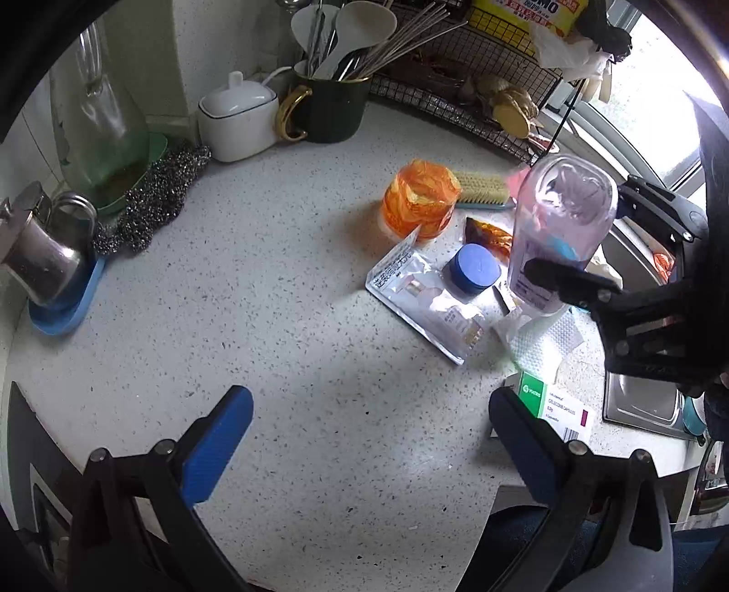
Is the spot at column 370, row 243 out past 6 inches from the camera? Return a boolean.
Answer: true
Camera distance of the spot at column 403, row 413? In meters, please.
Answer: 0.198
